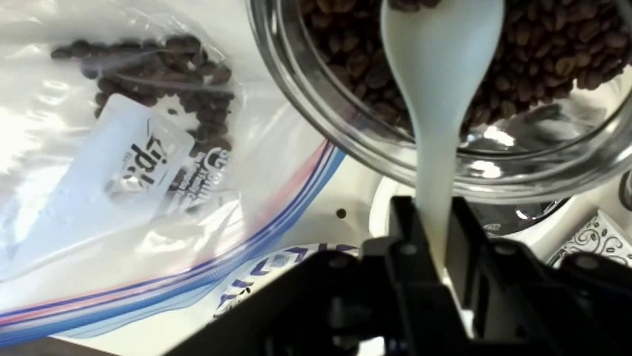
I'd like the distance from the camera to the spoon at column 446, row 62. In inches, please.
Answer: 6 in
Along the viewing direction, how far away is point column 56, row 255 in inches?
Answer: 9 in
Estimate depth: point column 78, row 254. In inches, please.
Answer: 9 in
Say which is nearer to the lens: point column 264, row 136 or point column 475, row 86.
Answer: Point column 475, row 86
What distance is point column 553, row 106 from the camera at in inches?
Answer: 8 in
